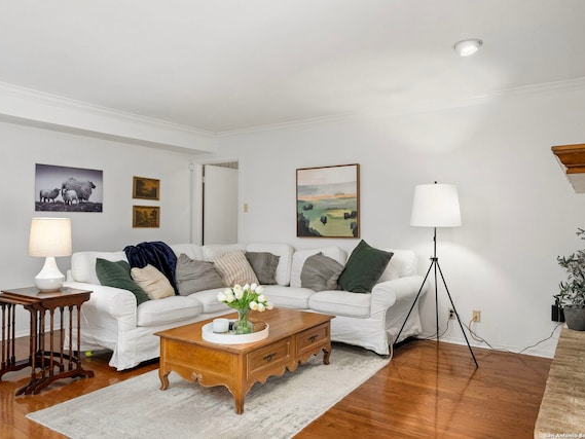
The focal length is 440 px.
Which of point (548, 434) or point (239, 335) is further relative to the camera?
point (239, 335)

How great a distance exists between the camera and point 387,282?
4.10 meters

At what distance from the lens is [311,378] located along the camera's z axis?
3347mm

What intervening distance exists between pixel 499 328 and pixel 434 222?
1270 mm

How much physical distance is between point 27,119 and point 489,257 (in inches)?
183

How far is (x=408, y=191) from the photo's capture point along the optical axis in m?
4.70

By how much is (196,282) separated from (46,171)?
82.1 inches

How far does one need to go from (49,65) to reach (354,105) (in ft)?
9.27

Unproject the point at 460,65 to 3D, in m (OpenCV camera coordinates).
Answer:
(1.33, -1.23, 3.47)

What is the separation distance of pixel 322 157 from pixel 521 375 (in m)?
3.09

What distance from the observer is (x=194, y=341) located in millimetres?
2902

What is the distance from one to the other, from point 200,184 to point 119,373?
3392mm

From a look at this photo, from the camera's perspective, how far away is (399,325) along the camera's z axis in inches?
165

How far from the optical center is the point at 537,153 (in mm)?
3977

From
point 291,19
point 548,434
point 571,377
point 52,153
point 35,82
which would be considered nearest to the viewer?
point 548,434

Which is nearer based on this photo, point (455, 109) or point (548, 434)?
point (548, 434)

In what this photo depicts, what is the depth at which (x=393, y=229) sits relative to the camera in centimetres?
479

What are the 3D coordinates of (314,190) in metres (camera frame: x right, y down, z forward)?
(0.26, -0.35, 5.34)

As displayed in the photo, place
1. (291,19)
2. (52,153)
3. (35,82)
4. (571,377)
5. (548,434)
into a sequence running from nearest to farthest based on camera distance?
1. (548,434)
2. (571,377)
3. (291,19)
4. (35,82)
5. (52,153)

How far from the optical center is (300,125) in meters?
5.44

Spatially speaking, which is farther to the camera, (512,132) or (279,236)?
(279,236)

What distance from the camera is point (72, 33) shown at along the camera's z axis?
2.92 metres

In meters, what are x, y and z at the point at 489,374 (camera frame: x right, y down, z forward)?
(1.58, 1.24, 3.47)
